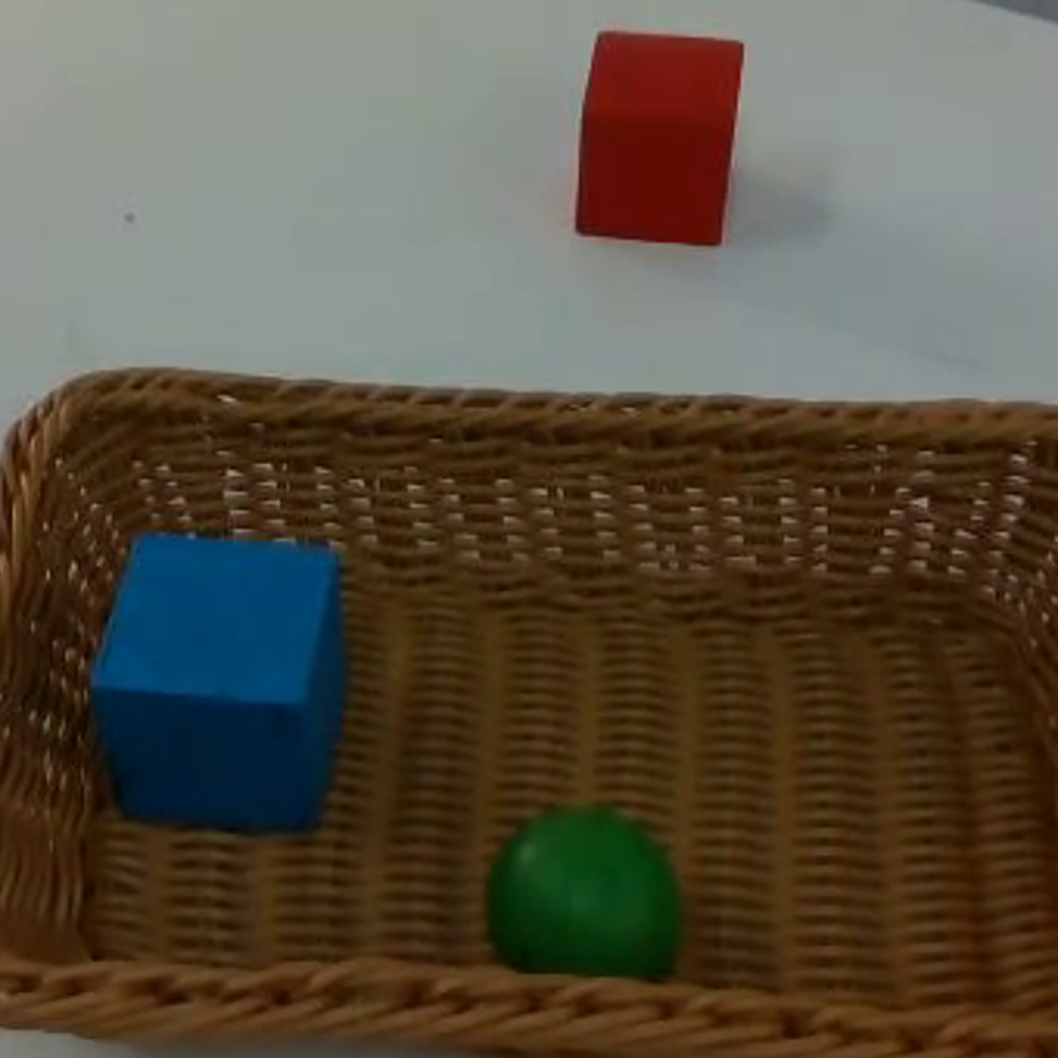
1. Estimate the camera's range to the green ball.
From the lens, the green ball is about 407 mm away.
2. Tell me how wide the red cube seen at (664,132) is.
The width across the red cube seen at (664,132) works out to 48 mm.
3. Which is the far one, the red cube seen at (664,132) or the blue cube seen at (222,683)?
Of the red cube seen at (664,132) and the blue cube seen at (222,683), the camera is farther from the red cube.
